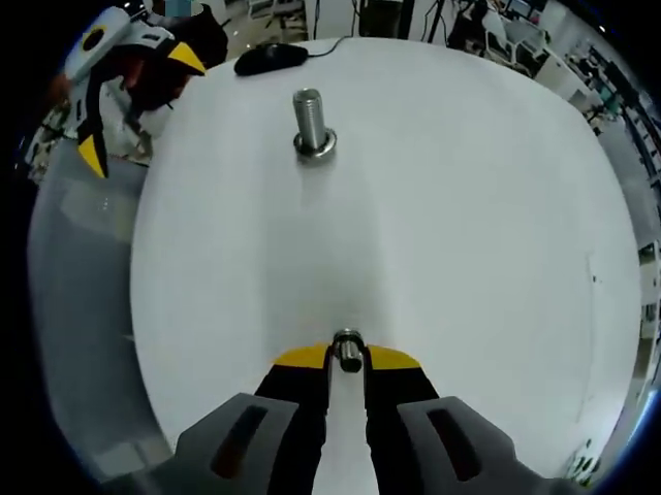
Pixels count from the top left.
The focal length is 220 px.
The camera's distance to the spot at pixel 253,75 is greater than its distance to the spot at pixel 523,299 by 8 cm.
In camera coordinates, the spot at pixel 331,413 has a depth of 13 cm.
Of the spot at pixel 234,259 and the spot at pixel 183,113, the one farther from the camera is the spot at pixel 183,113.
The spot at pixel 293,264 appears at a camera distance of 16 cm.
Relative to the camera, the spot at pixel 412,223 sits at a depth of 16 cm.
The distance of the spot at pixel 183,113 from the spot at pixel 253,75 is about 12 cm.
